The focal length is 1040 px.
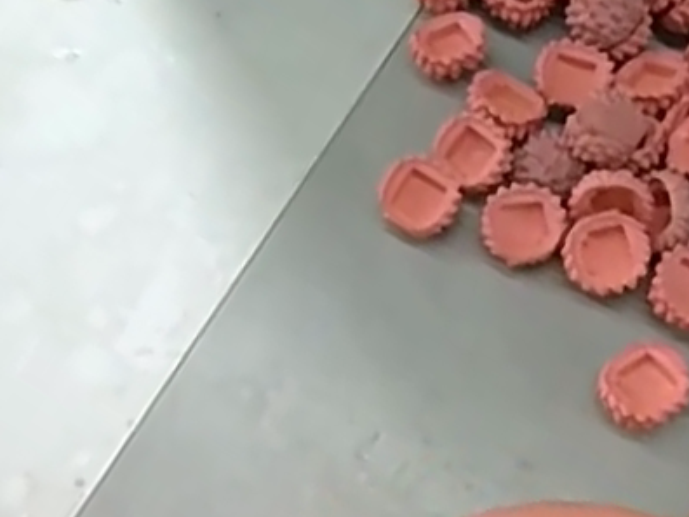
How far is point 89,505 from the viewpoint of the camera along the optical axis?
246mm

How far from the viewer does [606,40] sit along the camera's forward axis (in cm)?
26.6

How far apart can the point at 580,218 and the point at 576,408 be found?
0.045 metres

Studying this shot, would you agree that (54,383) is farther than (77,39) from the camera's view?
No

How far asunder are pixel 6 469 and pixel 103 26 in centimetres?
12.4

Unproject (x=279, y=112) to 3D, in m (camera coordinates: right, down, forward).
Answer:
(-0.018, -0.040, 0.283)

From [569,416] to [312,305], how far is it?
0.222 feet

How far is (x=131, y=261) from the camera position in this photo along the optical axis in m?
0.267

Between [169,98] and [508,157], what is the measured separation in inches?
3.70

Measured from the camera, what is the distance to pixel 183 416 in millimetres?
254

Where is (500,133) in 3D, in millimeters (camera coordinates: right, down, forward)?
(39, -32, 260)

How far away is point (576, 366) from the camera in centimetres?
24.8

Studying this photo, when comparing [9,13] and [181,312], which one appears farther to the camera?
[9,13]

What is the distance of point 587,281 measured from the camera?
0.246m

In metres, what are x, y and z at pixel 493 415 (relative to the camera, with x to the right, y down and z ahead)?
(0.035, 0.036, 0.246)

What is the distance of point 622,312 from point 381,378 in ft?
0.198

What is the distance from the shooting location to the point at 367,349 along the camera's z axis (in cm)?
25.4

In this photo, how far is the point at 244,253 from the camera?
267 mm

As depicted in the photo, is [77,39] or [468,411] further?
[77,39]

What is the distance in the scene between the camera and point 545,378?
24.8 cm
